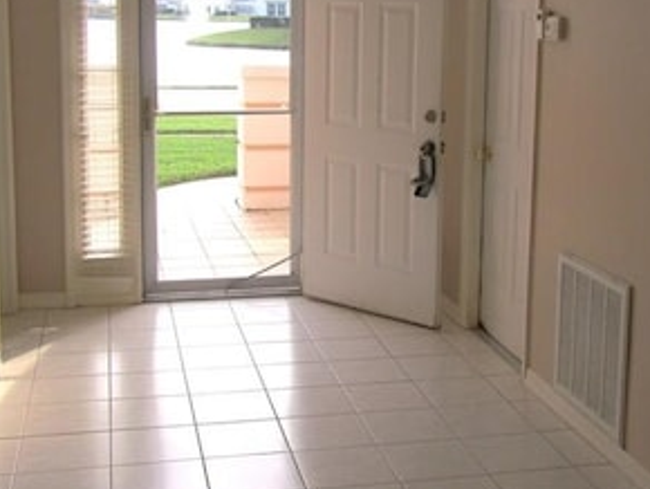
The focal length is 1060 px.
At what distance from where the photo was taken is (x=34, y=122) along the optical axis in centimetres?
517

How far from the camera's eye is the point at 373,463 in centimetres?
361

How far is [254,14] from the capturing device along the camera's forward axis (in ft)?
17.9

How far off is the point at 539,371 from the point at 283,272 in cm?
191

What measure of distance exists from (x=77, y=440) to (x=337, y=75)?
2.28 metres

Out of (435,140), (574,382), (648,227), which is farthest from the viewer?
(435,140)

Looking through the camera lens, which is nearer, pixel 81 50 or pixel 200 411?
pixel 200 411

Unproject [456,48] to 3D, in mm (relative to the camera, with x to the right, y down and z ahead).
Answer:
(630, -942, 5008)

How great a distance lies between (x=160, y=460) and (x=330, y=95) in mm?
2284

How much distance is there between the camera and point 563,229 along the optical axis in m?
3.93

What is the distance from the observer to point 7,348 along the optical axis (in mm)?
4765

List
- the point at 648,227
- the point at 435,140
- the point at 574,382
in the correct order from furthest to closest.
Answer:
the point at 435,140 > the point at 574,382 > the point at 648,227

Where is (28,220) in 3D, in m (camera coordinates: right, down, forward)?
(-1.46, -0.12, 5.26)

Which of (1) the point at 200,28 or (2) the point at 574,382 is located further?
(1) the point at 200,28

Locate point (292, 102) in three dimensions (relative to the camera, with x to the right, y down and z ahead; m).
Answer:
(-0.17, -0.76, 5.61)

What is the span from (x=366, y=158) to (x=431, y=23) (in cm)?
77

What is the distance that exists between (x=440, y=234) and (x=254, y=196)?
1892 mm

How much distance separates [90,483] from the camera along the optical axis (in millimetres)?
3453

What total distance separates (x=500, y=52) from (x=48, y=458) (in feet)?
8.29

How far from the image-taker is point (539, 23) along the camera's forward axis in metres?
4.02

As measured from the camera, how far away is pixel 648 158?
3.30m

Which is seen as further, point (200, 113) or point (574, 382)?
point (200, 113)

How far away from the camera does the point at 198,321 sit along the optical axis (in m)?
5.16
